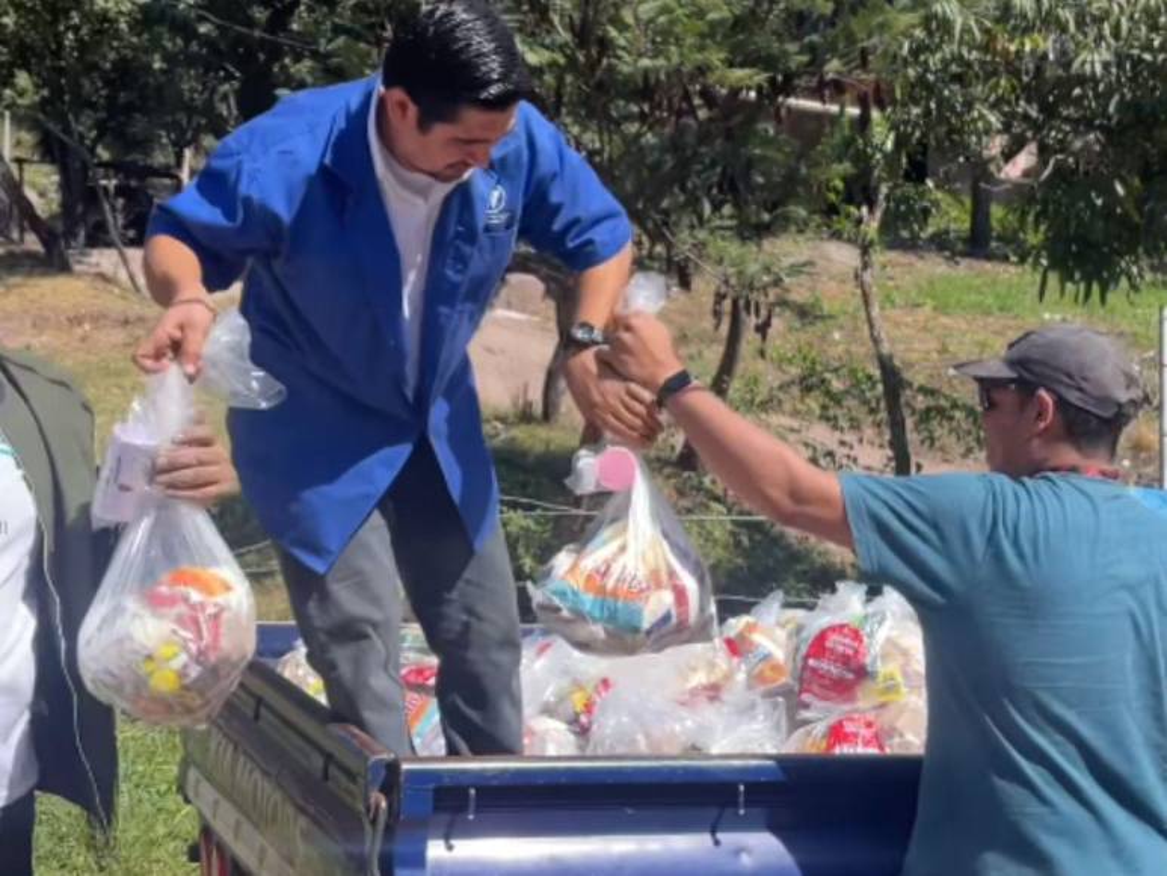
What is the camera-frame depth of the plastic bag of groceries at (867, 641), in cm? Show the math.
Edge pixels: (847, 581), (847, 710)
Actual span across the line of sight ≈ 24.0 cm
Span in the image = 710 − 581 = 129 px
Focal length ≈ 2030 px
Distance = focal length × actual span / span in the image = 2030 × 24.0 / 129 = 377.7 cm
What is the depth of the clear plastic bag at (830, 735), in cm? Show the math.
Edge pixels: (787, 743), (885, 743)
Actual span across the line of sight ≈ 17.4 cm
Span in the image = 885 − 787 = 98 px
Distance = focal length × actual span / span in the image = 2030 × 17.4 / 98 = 360.4 cm
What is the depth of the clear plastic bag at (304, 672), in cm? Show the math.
Edge pixels: (294, 642), (325, 705)
Actual span across the line of sight ≈ 13.7 cm
Span in the image = √((325 − 294)² + (705 − 642)²) = 70 px
Distance = focal length × actual span / span in the image = 2030 × 13.7 / 70 = 397.3 cm
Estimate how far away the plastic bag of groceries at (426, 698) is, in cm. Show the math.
Edge pixels: (415, 624), (428, 757)
Actual span across the line of sight ≈ 25.8 cm
Span in the image = √((428 − 415)² + (757 − 624)²) = 134 px
Distance = focal length × actual span / span in the image = 2030 × 25.8 / 134 = 390.9 cm
